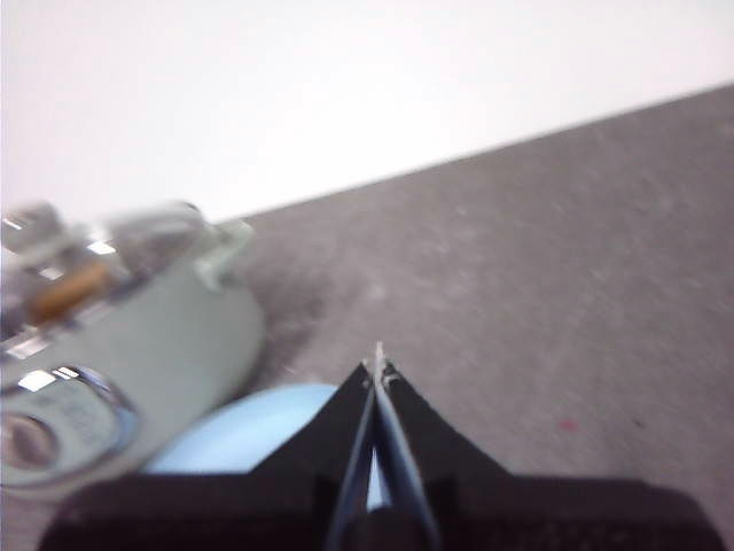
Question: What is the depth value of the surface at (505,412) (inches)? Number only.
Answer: 12.9

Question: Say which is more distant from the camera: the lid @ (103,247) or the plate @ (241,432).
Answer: lid

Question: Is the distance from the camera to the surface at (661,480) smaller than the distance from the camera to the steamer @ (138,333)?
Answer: Yep.

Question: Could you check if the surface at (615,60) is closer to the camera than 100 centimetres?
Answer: Yep.

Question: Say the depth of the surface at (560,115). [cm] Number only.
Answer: 70.6

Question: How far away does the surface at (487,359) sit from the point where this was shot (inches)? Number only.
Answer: 14.7

